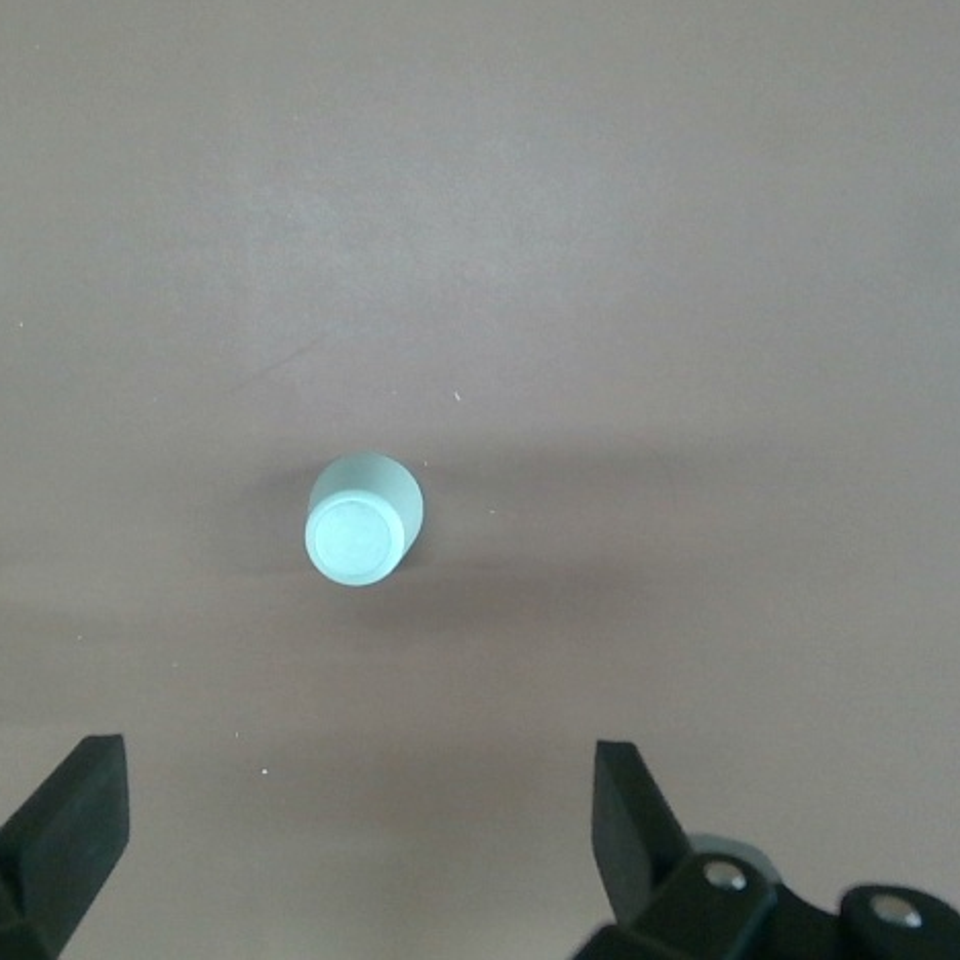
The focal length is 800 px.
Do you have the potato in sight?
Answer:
Nope.
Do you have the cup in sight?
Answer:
Yep.
